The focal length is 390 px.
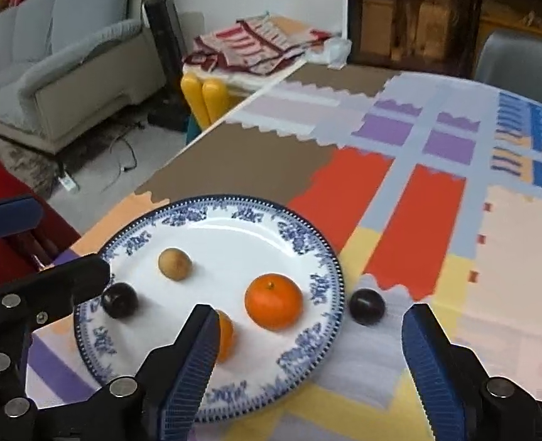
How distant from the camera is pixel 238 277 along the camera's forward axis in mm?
313

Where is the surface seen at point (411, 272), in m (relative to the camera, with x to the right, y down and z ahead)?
(0.115, 0.044, 0.304)

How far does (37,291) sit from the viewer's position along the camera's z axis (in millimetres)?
109

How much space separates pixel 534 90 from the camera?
52.7cm

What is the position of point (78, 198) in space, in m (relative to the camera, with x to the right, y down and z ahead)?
(-0.903, -0.096, 1.649)

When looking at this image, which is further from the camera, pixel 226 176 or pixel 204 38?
pixel 204 38

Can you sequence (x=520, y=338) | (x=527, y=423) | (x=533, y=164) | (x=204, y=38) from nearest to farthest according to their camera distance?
(x=527, y=423) < (x=520, y=338) < (x=533, y=164) < (x=204, y=38)

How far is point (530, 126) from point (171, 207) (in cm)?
49.9

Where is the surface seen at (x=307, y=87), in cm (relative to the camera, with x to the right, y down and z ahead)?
(5.5, -20.8, 58.2)

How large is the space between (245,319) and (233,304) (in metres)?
0.017

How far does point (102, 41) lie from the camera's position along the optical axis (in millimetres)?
1617

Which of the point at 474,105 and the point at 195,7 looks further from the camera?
the point at 195,7

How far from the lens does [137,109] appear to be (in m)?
2.227

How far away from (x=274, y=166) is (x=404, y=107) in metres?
0.227

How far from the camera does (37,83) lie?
1393 mm

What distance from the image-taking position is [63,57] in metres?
1.465

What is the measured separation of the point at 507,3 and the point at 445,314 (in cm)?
117.0

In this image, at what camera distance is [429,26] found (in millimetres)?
1119

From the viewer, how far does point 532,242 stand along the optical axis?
30.8cm

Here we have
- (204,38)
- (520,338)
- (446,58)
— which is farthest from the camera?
(204,38)

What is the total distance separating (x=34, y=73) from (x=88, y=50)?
1.012ft

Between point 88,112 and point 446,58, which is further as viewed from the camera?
point 88,112

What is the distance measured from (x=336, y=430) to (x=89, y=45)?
6.195 ft
